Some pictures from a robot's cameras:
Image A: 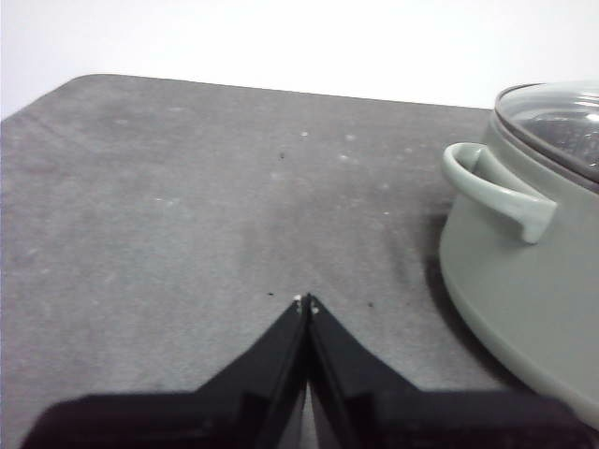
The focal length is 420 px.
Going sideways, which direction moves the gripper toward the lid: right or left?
right
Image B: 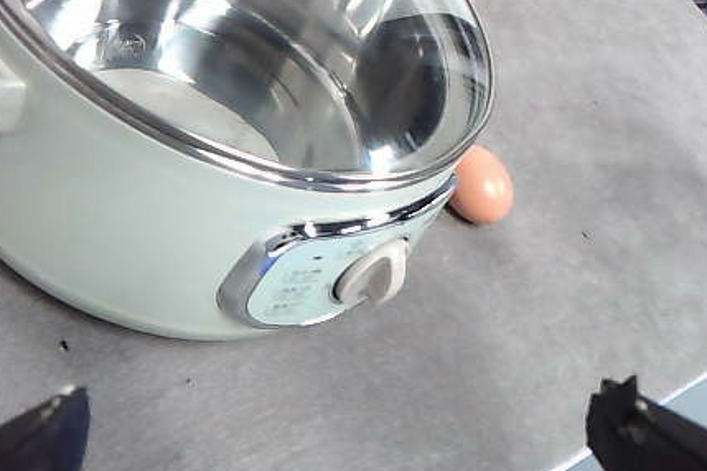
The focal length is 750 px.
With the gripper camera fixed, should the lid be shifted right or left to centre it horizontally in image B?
right
